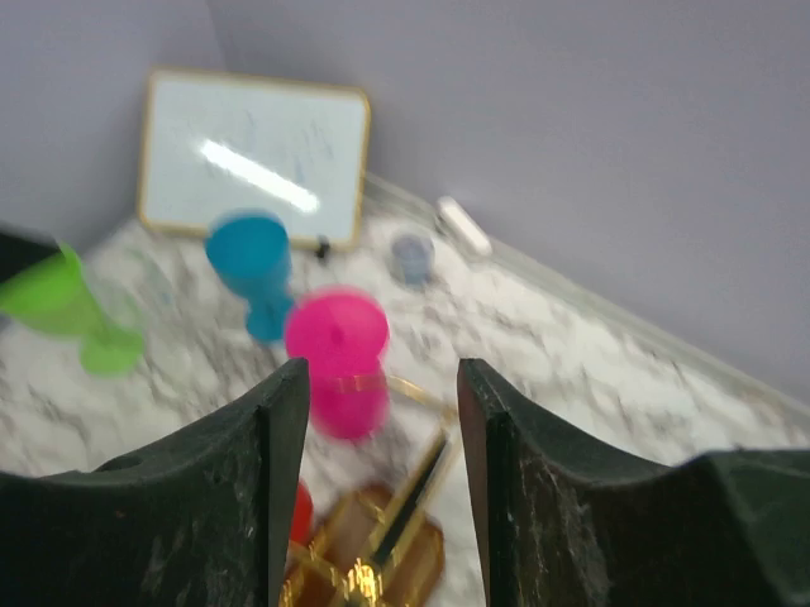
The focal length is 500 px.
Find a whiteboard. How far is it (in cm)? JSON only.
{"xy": [234, 142], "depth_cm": 67.5}
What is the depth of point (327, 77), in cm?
68.7
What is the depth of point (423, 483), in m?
0.308
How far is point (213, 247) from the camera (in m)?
0.516
